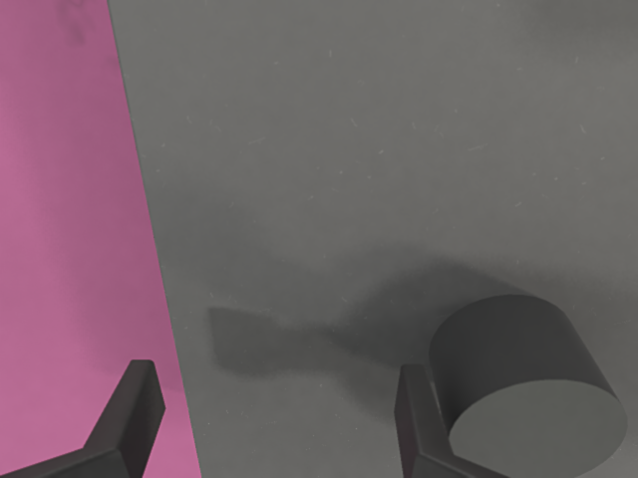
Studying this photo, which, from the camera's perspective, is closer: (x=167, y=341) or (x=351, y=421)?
(x=351, y=421)

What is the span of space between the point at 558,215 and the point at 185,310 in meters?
0.103

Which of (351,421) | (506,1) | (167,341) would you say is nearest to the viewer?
(506,1)

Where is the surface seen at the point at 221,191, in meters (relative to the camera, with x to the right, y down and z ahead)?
(-0.024, -0.012, 0.116)

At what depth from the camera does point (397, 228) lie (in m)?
0.120

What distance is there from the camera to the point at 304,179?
0.374 feet

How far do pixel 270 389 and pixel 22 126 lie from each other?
0.129 m

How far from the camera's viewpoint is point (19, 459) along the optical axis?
0.280m

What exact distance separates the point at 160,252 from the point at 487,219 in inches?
3.36

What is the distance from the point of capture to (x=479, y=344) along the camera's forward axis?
0.120m

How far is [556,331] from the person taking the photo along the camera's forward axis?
0.392 ft

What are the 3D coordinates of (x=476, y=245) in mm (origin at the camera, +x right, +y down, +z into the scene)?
(41, 2, 122)

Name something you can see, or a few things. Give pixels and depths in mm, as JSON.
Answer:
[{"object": "box", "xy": [376, 203], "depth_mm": 117}, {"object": "cylinder", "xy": [523, 390], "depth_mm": 107}]

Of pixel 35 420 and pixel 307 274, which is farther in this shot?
pixel 35 420

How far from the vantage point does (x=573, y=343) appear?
0.118 metres

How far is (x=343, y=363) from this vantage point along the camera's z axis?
0.482 ft

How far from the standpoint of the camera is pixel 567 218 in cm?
11.7

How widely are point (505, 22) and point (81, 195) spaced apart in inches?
6.30
